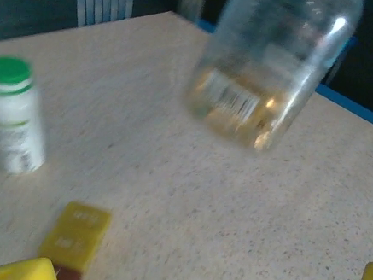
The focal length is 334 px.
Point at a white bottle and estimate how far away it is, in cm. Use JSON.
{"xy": [10, 116], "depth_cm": 28.1}
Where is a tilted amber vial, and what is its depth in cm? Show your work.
Location: (279, 56)
Endpoints: (225, 5), (334, 59)
Apparent size = √((334 − 225)² + (59 − 5)²) = 122 px
Real size ≈ 4.9 cm
Depth = focal length × real size / apparent size = 334 × 4.9 / 122 = 13.4 cm
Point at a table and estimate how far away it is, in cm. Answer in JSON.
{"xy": [228, 236], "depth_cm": 33.2}
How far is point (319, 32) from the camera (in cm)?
12.1
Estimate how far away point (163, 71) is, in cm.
54.8
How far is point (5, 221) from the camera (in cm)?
28.9
